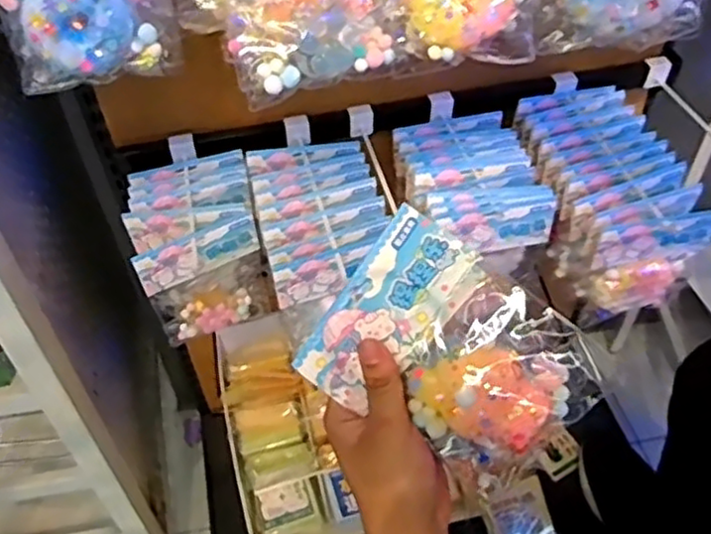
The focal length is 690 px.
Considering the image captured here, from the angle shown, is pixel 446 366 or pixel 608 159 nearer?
pixel 446 366

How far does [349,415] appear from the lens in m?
0.454

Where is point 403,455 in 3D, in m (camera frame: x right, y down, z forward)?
(0.030, 0.117, 0.432)

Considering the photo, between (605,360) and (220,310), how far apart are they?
2.875 ft

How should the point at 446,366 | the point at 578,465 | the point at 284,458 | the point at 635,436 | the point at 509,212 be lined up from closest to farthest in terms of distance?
1. the point at 446,366
2. the point at 509,212
3. the point at 284,458
4. the point at 578,465
5. the point at 635,436

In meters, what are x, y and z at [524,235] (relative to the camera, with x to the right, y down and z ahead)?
(0.177, -0.033, 0.730)

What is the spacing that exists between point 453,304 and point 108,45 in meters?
0.306

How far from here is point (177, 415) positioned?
1.233 meters

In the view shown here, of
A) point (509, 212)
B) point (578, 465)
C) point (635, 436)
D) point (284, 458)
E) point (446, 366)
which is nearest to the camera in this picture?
point (446, 366)

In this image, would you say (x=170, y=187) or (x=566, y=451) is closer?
(x=170, y=187)

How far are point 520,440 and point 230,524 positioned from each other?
668 mm

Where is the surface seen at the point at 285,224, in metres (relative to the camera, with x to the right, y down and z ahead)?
(-0.071, -0.042, 0.690)

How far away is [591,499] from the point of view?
1.038 m

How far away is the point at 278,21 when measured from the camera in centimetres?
46.7

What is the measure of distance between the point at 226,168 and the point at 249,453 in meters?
0.432

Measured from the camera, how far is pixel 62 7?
467 millimetres

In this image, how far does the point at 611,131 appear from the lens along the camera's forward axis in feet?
2.554

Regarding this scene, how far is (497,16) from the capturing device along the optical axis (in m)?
0.508

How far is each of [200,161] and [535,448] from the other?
0.683m

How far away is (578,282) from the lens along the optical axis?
791 millimetres

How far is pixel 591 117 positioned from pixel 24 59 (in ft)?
1.951

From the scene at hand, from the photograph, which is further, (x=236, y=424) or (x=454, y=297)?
(x=236, y=424)

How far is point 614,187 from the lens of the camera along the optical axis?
0.725m
